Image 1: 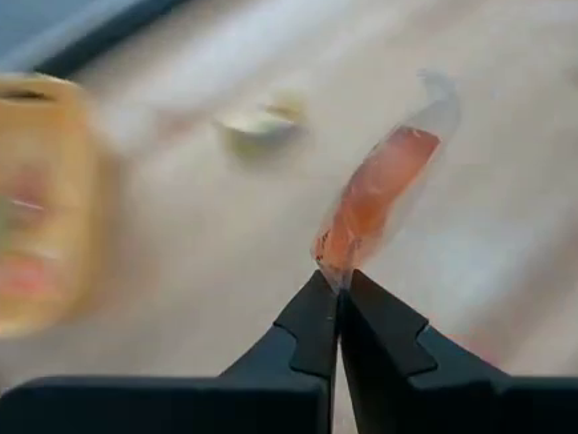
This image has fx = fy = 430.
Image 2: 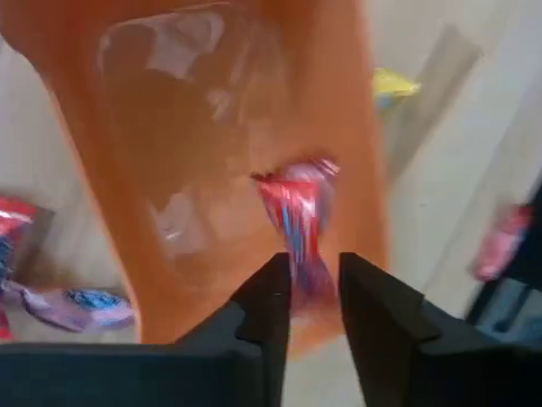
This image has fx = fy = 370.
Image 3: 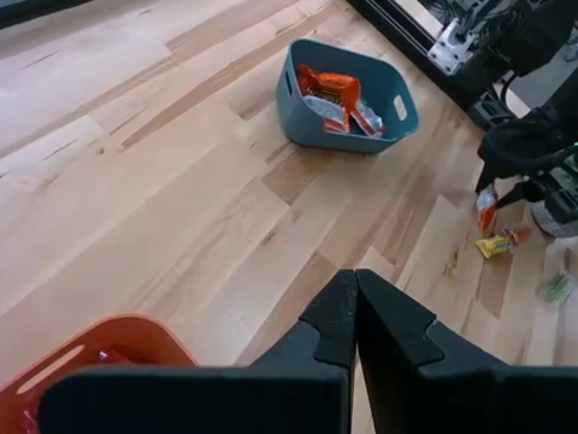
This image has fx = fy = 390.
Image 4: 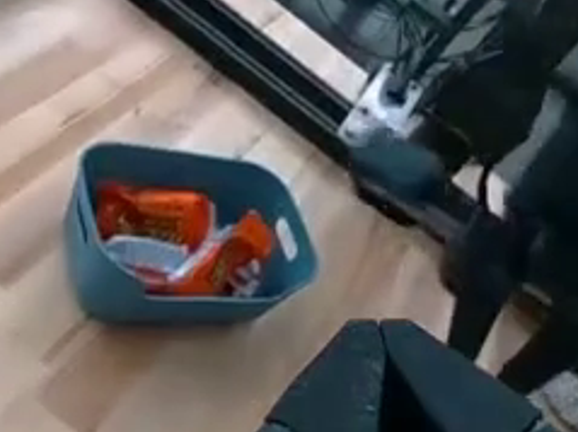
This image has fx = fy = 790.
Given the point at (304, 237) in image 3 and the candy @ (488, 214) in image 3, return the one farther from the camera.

The candy @ (488, 214) in image 3

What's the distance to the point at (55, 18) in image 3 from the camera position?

About 36.6 centimetres

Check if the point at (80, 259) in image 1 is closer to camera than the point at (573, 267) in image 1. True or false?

True

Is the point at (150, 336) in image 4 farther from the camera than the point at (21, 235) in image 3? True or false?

True

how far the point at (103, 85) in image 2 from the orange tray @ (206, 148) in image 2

About 5.0 centimetres

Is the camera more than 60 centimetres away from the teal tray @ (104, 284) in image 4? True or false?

False

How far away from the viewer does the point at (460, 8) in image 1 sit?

About 34.6 centimetres

